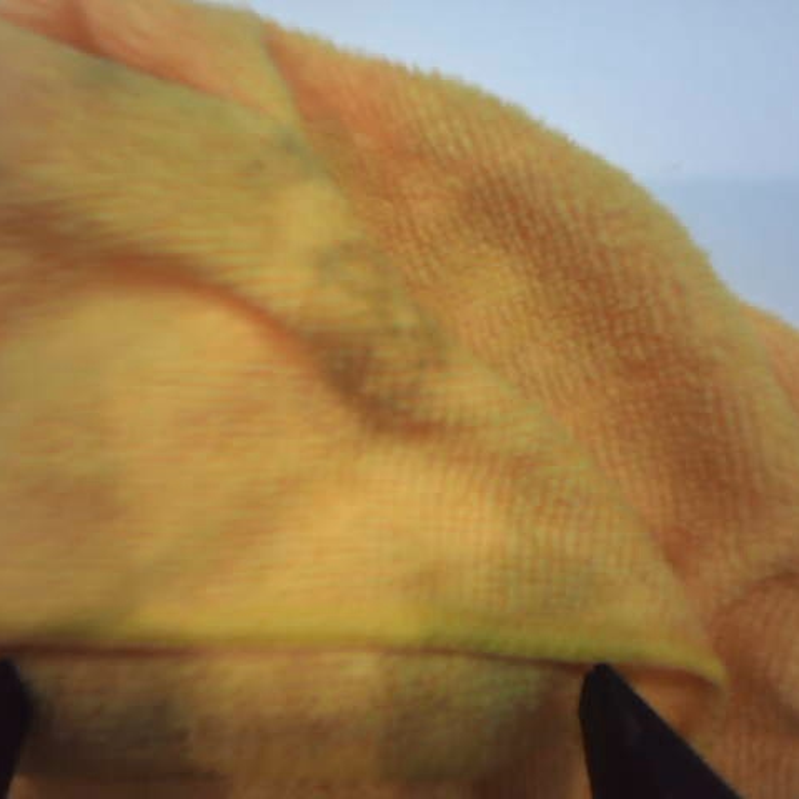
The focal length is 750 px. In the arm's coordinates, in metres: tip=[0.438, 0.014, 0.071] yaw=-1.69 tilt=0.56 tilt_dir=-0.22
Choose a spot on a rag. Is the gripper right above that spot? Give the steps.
Rag: at (335, 418)
Where the gripper would land: (308, 661)
Offset right in the picture ~ 0.003 m
Offset up in the picture ~ 0.034 m
Picture right, in the arm's axes = (cos(yaw), sin(yaw)) = (cos(-1.69), sin(-1.69)) = (-0.119, -0.993)
Picture up, in the arm's axes = (-sin(yaw), cos(yaw)) = (0.993, -0.119)
Move = offset right * picture right + offset up * picture up = 0.003 * (-0.119, -0.993) + 0.034 * (0.993, -0.119) = (0.033, -0.007) m
Target = tip + move = (0.438, 0.014) + (0.033, -0.007) = (0.471, 0.007) m
Length of the move = sqrt(0.033**2 + (-0.007)**2) = 0.034 m
Lined up (within 0.02 m)? 0.034 >= 0.02, so no
